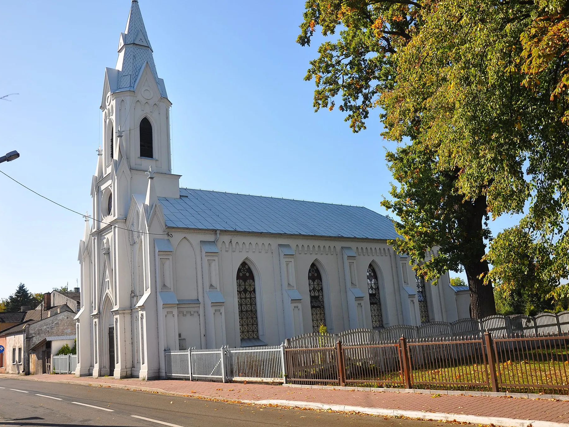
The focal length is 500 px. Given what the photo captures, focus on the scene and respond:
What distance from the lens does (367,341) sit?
64.7 feet

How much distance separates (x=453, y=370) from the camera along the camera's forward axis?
46.1 ft

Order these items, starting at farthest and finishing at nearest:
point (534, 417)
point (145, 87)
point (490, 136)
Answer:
point (145, 87)
point (490, 136)
point (534, 417)

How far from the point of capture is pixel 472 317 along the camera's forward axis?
78.0 ft

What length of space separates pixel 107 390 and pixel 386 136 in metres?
17.0

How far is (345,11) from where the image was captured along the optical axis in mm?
18298

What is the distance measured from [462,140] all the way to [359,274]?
22.7 metres

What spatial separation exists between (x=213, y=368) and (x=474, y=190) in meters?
13.5

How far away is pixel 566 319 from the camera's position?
27655 millimetres

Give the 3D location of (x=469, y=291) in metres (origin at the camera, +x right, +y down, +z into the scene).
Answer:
(9.06, 3.83, 24.35)

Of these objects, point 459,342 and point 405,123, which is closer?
point 459,342

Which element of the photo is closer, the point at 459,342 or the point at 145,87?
the point at 459,342

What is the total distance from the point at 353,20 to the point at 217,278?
15.1 m

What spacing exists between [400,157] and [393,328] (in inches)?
313

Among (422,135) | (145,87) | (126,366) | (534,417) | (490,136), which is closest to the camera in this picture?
(534,417)

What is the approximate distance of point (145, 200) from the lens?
2825 centimetres

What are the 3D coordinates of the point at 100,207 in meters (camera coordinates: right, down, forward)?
(-11.86, -0.39, 31.84)

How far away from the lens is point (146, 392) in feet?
65.6

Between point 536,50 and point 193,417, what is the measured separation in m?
11.3

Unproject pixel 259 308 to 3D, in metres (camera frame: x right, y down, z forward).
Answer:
(-1.46, 5.57, 29.14)

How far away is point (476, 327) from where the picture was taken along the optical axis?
2378 cm

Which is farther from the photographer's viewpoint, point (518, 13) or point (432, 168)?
point (432, 168)

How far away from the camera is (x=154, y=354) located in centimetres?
2477
